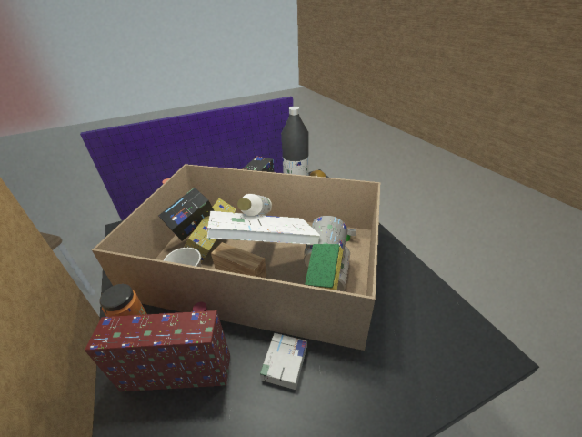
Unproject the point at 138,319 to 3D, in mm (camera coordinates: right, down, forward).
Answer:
(-269, 178, 541)

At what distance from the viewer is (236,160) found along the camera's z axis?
1.392m

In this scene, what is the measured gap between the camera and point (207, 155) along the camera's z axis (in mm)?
1321

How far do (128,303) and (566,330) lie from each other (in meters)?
2.091

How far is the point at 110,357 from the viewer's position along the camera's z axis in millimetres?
515

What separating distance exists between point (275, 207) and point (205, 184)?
9.34 inches

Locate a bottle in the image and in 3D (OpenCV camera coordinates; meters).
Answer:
(255, 205), at (-0.087, -0.032, 0.739)

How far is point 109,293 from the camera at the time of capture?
24.04 inches

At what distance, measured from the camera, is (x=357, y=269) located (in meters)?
0.813

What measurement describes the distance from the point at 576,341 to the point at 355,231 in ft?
5.164

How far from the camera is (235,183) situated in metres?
0.961

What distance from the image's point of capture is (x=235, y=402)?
0.569 m

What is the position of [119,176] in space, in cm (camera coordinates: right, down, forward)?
(-68.3, -16.8, 121.9)

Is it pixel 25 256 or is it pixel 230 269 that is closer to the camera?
pixel 230 269

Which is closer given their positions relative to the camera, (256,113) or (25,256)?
(25,256)

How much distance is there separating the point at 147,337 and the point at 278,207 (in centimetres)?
55.6

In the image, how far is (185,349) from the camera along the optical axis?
509mm

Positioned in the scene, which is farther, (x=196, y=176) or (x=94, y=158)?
(x=94, y=158)

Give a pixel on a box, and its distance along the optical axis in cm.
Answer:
[186, 213], 81.3 cm
